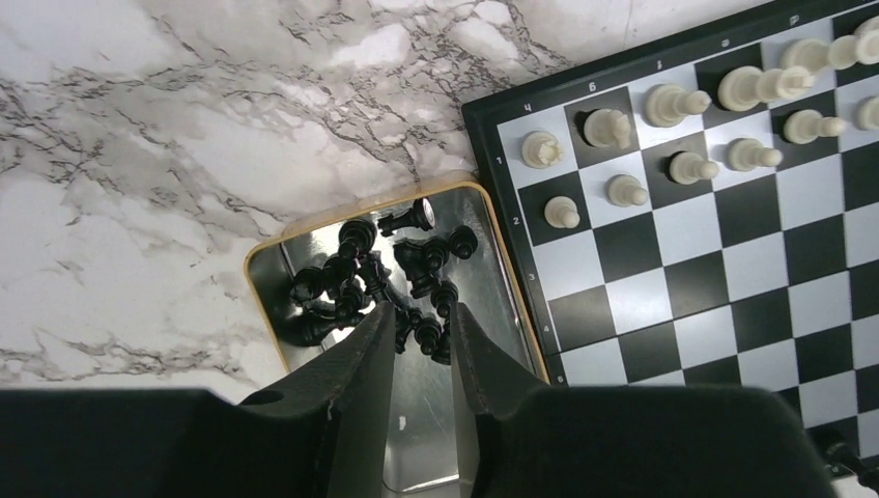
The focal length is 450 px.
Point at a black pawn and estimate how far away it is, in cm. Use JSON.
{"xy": [416, 218], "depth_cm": 22.6}
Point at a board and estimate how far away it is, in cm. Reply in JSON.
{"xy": [706, 285], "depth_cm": 23.9}
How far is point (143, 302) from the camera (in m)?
0.257
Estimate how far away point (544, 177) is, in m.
0.223
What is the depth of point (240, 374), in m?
0.271
